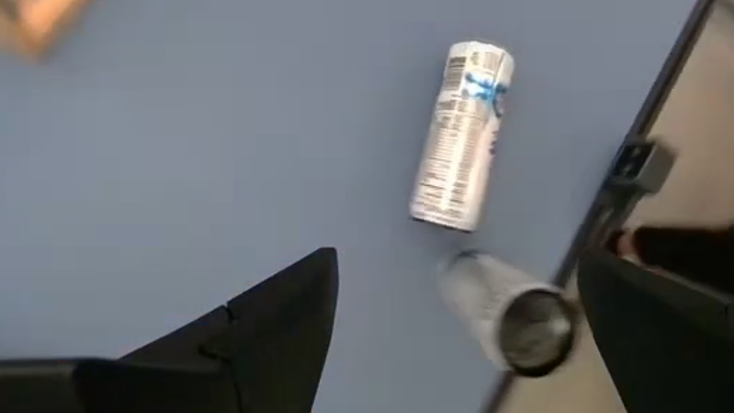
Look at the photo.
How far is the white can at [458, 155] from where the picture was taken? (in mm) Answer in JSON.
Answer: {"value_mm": 355}
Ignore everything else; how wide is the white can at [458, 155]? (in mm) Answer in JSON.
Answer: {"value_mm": 53}
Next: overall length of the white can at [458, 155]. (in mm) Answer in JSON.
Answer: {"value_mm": 147}
